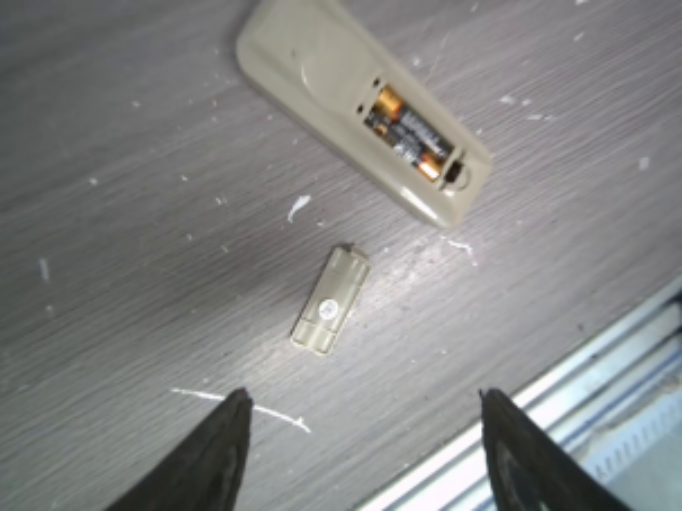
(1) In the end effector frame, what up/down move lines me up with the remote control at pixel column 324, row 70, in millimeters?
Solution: Up: 95 millimetres.
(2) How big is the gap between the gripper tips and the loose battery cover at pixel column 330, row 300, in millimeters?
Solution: 71 millimetres.
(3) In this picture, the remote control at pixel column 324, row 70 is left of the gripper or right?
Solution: Left.
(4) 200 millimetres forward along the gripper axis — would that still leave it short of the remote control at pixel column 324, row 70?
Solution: Nope.
